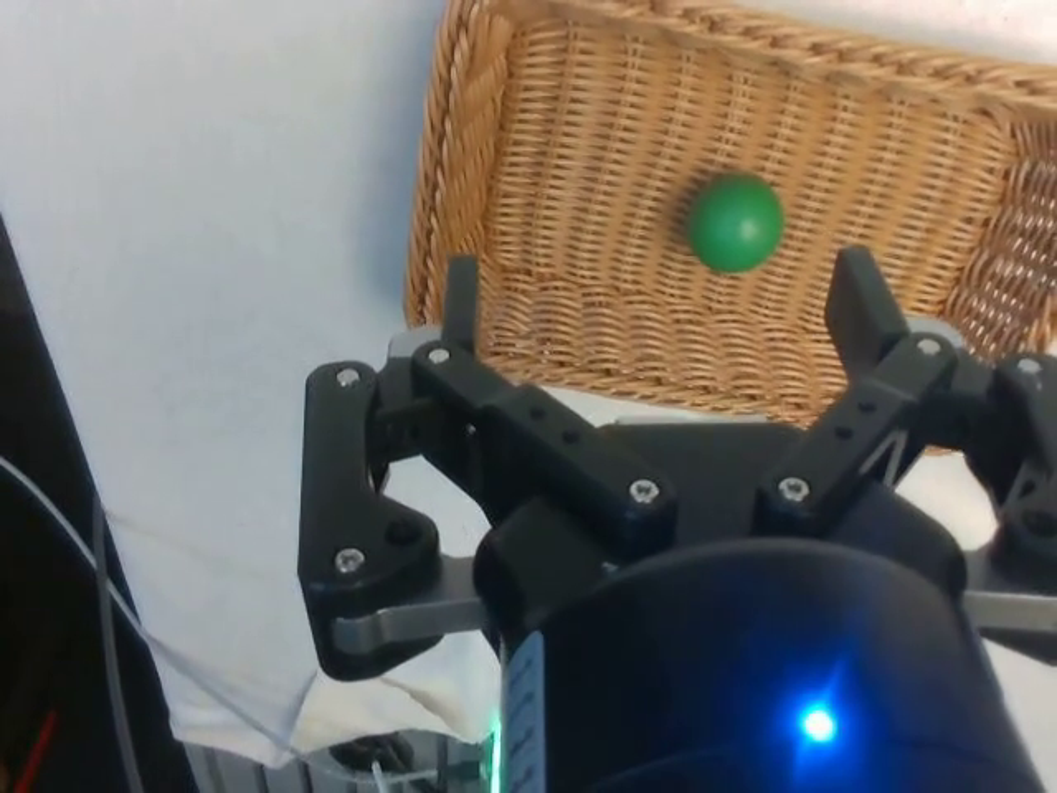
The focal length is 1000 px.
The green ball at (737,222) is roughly 1.7 in across.
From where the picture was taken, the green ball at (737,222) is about 17.8 in away.
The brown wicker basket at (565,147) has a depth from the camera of 18.4 in.
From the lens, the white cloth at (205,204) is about 20.1 in away.
